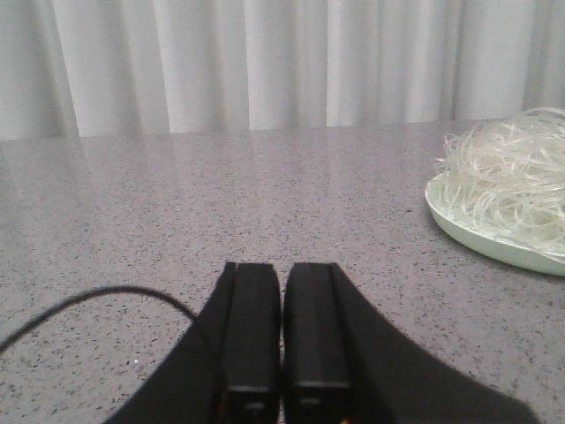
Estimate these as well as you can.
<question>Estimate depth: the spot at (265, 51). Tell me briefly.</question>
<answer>Roughly 0.674 meters from the viewpoint.</answer>
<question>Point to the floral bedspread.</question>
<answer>I can't spot any floral bedspread.</answer>
